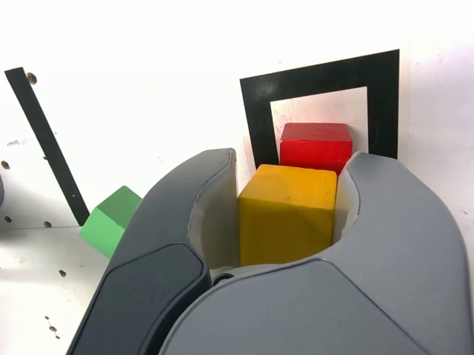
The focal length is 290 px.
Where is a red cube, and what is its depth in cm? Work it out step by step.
Location: (317, 145)
Edges: (279, 149), (352, 149)
Apparent size = 352 - 279 = 73 px
Physical size ≈ 4.0 cm
Depth = focal length × physical size / apparent size = 290 × 4.0 / 73 = 15.9 cm
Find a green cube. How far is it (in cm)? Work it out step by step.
Location: (111, 220)
Edges: (94, 247), (125, 186)
Apparent size = √((125 - 94)² + (247 - 186)²) = 68 px
Physical size ≈ 5.6 cm
Depth = focal length × physical size / apparent size = 290 × 5.6 / 68 = 23.9 cm
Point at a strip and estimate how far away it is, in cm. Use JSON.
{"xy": [44, 140], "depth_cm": 25.3}
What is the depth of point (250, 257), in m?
0.130
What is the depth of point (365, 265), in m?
0.060
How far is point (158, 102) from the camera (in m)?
0.215
